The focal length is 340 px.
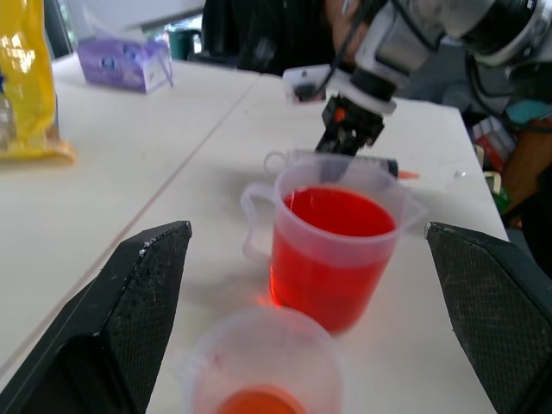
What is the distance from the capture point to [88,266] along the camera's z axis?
0.293 meters

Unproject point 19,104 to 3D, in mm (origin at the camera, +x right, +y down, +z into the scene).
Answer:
(-276, -112, 361)

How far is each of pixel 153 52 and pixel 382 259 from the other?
51.8 centimetres

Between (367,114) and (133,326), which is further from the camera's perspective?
(367,114)

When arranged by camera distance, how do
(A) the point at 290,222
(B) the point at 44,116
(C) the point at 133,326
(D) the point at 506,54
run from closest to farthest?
(C) the point at 133,326 < (A) the point at 290,222 < (D) the point at 506,54 < (B) the point at 44,116

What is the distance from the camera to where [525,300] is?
62 millimetres

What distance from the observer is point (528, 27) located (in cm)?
28.0

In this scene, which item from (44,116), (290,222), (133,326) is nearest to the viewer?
(133,326)

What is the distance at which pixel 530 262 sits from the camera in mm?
70

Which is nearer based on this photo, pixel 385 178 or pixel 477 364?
pixel 477 364

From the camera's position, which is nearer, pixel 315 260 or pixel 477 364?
pixel 477 364

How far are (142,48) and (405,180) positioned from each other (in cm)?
46.0

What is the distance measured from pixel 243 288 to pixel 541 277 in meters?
0.243

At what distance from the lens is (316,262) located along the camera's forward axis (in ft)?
0.724

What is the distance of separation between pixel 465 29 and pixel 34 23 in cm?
41.9

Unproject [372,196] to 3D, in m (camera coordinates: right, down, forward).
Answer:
(0.073, -0.009, 0.259)

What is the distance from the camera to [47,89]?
374 mm

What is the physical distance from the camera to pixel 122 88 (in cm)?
57.9

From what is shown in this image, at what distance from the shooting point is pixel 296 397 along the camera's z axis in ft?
0.651

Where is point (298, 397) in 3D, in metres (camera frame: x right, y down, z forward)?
(0.014, 0.111, 0.198)

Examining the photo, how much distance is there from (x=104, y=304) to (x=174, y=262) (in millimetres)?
29

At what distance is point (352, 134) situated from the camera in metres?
0.345

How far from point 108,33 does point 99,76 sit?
7.2 centimetres
